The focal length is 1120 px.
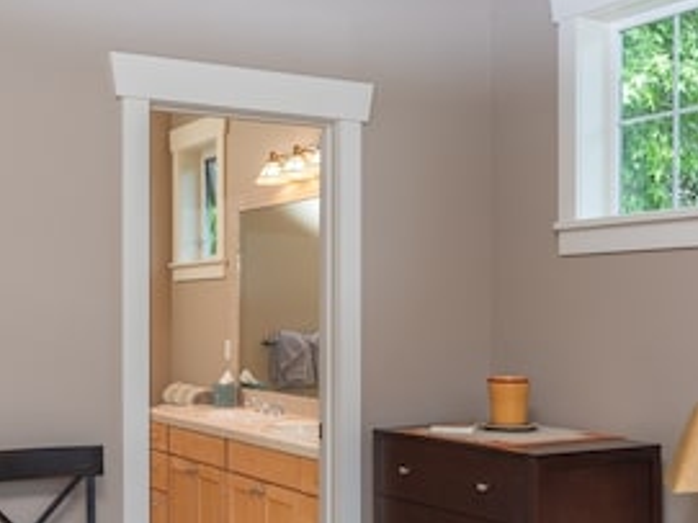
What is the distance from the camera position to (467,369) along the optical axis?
4.17 meters

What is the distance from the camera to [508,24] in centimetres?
420

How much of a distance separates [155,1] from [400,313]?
1.35 m

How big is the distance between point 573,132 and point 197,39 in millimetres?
1283

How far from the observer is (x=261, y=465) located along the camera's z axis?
4652mm

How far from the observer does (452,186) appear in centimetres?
417

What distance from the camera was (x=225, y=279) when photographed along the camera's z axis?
6.06 meters

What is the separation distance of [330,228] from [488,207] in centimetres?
66

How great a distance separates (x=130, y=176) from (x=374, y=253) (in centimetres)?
94

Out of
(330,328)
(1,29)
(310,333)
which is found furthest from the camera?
(310,333)

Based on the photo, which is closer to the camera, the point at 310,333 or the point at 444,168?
the point at 444,168

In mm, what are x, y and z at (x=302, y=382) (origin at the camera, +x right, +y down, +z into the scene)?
(-225, 588, 5395)

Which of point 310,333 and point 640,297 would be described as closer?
point 640,297

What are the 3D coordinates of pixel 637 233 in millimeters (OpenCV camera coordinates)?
(898, -84, 3563)

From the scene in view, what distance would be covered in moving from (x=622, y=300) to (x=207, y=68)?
1.52m

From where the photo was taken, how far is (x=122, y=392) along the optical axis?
3439 mm

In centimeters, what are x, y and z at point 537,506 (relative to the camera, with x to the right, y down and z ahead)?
(53, 69, 314)

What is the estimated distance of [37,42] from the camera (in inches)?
133

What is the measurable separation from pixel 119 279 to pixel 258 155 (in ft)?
7.97

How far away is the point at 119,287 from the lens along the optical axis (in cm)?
345

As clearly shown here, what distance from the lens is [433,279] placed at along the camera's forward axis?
411 cm

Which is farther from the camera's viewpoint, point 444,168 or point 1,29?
point 444,168

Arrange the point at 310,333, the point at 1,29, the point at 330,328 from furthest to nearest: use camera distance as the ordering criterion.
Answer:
the point at 310,333, the point at 330,328, the point at 1,29
